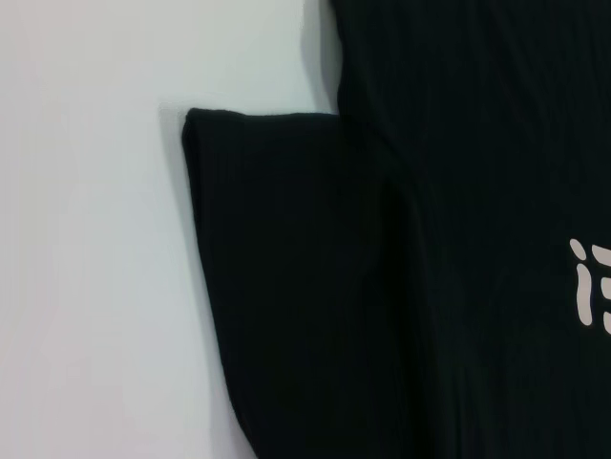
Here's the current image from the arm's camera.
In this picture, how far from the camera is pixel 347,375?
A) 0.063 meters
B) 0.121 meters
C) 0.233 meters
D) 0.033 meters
C)
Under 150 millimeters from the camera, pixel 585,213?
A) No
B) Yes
A)
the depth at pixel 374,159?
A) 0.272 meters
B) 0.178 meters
A)
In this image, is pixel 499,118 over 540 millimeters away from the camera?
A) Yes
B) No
B)
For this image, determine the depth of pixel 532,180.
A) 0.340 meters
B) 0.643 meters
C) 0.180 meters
A)
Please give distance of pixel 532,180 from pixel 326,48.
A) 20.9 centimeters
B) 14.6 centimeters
B)
